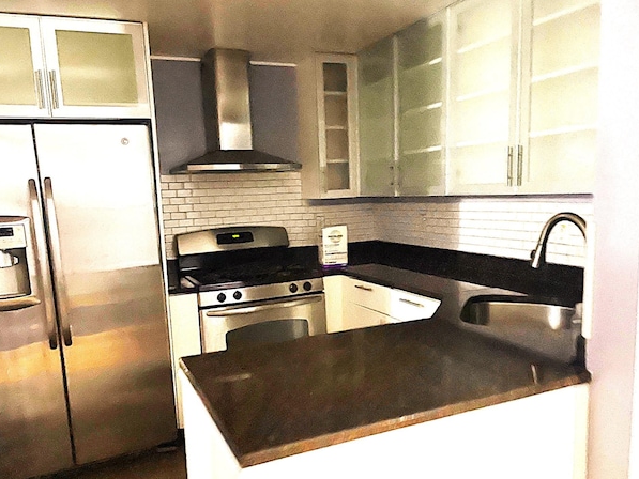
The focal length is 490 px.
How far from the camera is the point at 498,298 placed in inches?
86.8

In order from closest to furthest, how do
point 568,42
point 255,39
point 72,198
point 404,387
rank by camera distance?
point 404,387, point 568,42, point 72,198, point 255,39

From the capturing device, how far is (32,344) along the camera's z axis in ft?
7.99

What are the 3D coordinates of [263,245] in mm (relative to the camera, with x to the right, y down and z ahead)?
(-403, 43, 3551)

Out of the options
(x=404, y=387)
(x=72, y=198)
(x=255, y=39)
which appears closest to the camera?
(x=404, y=387)

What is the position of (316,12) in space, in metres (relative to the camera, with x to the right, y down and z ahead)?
(-0.02, -1.20, 2.58)

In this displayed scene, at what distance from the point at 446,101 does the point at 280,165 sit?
1087 mm

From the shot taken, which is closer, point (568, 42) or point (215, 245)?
point (568, 42)

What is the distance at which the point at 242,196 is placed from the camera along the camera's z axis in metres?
3.52

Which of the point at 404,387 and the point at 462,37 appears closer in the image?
the point at 404,387

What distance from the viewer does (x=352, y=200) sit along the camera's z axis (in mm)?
3879

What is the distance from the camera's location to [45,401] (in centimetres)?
249

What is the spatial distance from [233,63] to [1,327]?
6.63 feet

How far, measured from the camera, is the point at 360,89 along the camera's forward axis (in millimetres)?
3449

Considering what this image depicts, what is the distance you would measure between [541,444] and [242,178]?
8.86 feet

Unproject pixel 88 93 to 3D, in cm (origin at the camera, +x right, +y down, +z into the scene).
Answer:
(-117, -74, 248)

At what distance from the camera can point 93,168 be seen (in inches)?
97.1

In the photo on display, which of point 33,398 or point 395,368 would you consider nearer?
point 395,368

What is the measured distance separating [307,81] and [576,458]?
112 inches

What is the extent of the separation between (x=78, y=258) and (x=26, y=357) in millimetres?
552

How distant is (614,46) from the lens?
42.7 inches

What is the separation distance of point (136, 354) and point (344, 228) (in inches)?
60.5

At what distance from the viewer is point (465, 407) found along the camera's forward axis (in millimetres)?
1101
